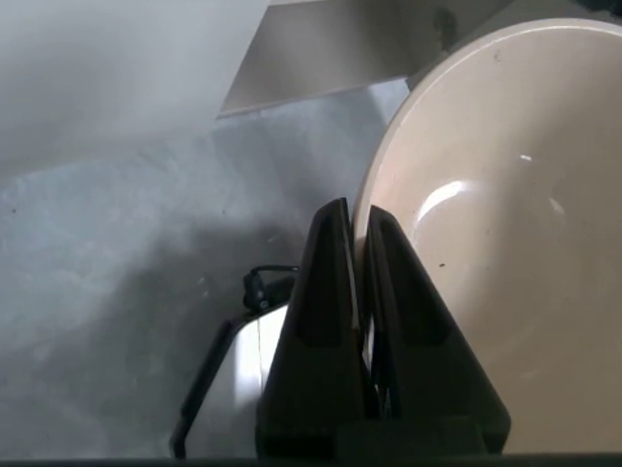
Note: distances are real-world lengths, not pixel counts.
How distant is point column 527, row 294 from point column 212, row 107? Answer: around 47 centimetres
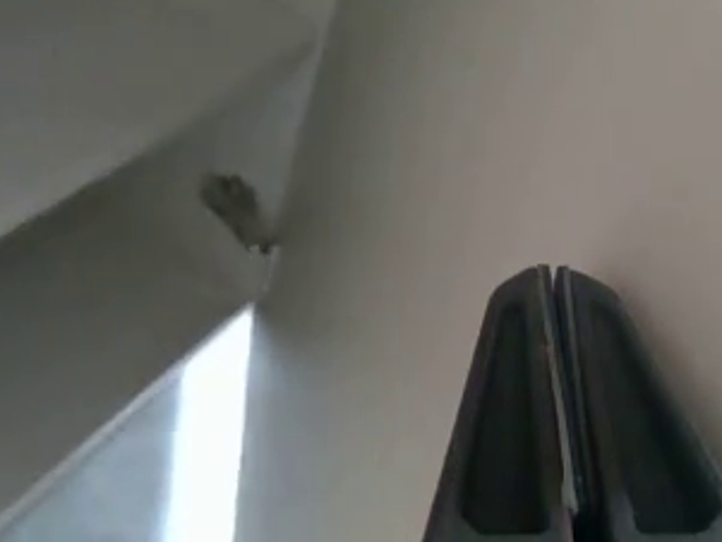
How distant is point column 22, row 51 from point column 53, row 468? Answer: around 30 centimetres
